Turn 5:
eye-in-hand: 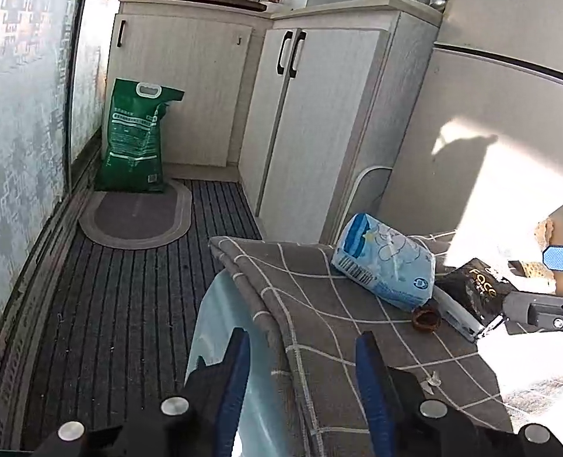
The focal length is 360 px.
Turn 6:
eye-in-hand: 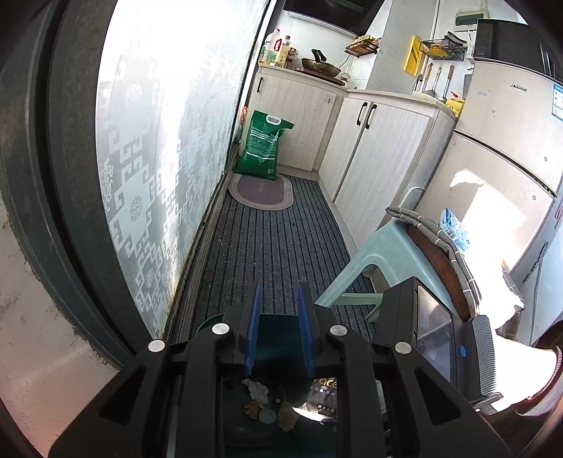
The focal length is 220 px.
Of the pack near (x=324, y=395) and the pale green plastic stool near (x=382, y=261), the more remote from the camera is the pale green plastic stool.
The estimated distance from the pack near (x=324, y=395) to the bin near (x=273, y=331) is 6.1 in.
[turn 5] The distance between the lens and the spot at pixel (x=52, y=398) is 20.1 in.
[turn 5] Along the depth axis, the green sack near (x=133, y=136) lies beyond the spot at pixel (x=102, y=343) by 21.4 in.
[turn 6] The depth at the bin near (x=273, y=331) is 12.4 in.
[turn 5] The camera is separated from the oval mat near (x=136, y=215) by 44.7 in.
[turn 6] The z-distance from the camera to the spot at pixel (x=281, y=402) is 15.3 in.
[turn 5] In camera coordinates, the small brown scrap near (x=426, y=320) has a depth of 9.2 in.
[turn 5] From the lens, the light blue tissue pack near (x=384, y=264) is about 9.7 in away.
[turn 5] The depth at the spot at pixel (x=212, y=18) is 45.7 in.
